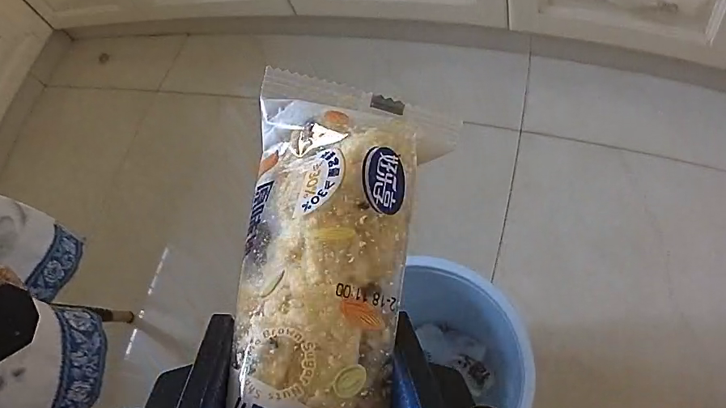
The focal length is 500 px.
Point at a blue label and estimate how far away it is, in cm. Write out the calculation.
Position in the image: (380, 173)
Endpoints: (384, 146), (384, 214)
Size in the image = 214 − 146 = 68 px
Physical size ≈ 1.4 cm
Depth = focal length × physical size ÷ size in the image = 500 × 1.4 ÷ 68 = 10.3 cm
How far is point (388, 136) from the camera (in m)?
0.11
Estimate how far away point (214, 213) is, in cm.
84.9
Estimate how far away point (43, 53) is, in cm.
117.8
